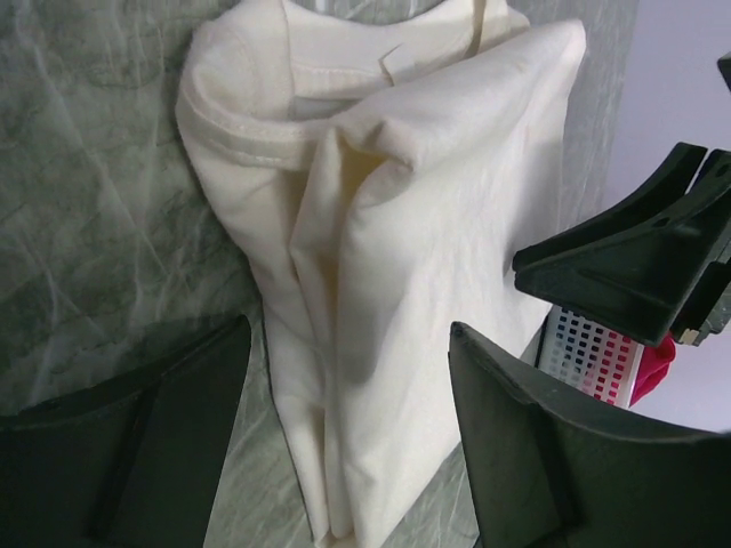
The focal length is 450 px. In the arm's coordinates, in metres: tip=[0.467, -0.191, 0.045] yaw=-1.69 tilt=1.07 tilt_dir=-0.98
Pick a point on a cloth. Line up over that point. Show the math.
Cloth: pixel (379, 171)
Going straight down, the gripper lands at: (346, 329)
Offset right in the picture ≈ -0.011 m, ignoring height (the point only appears right of the landing spot because of the viewpoint)
Offset up in the picture ≈ 0.052 m
Picture right, in the arm's axes = (cos(yaw), sin(yaw)) = (cos(-1.69), sin(-1.69)) = (-0.119, -0.993)
Picture up, in the arm's axes = (-sin(yaw), cos(yaw)) = (0.993, -0.119)
Move = offset right × picture right + offset up × picture up = -0.011 × (-0.119, -0.993) + 0.052 × (0.993, -0.119) = (0.053, 0.005) m
Goal = tip + move = (0.467, -0.191) + (0.053, 0.005) = (0.520, -0.186) m
Distance to move = √(0.053² + 0.005²) = 0.053 m
Lined up already (within 0.02 m)? 0.053 ≥ 0.02, so no
